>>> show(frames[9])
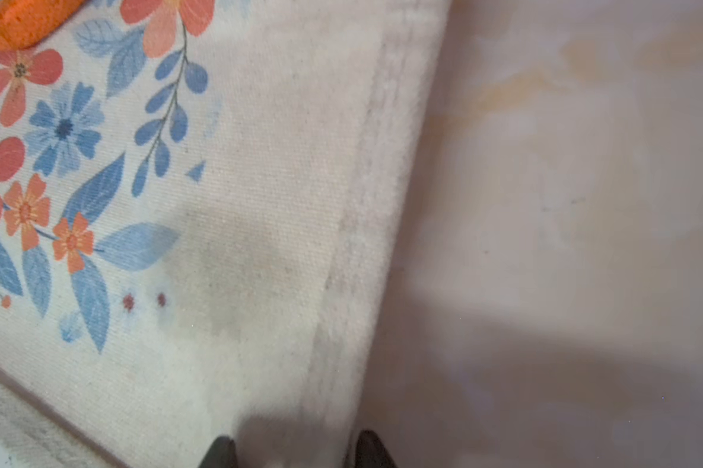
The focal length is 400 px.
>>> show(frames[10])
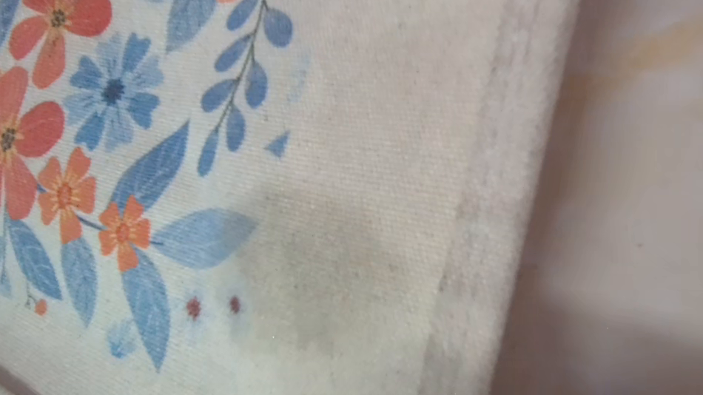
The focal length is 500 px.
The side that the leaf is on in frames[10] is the left.
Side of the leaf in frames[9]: left.
